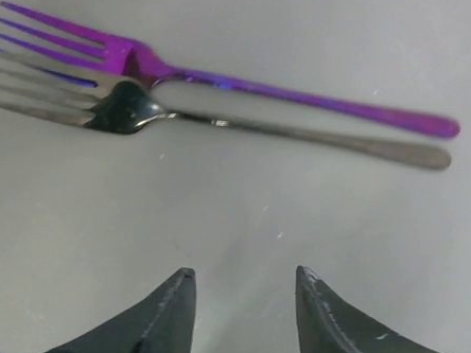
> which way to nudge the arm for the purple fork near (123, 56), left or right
left
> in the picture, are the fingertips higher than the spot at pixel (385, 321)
yes
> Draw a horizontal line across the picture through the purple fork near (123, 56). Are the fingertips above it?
no
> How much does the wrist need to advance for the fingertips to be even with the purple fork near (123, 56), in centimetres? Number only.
8.0
